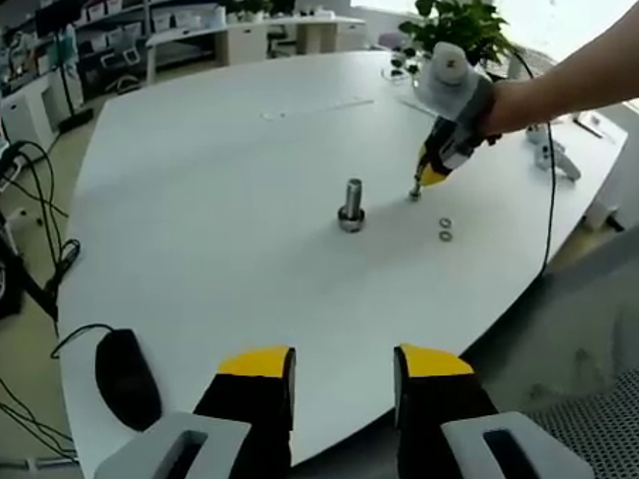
[INFO] shallower of the spot at <282, 316> and the spot at <567, 44>: the spot at <282, 316>
[INFO] the spot at <221, 94> to the spot at <332, 455> dist: 87.8 centimetres
[INFO] camera depth of the spot at <332, 455>: 21.0 centimetres
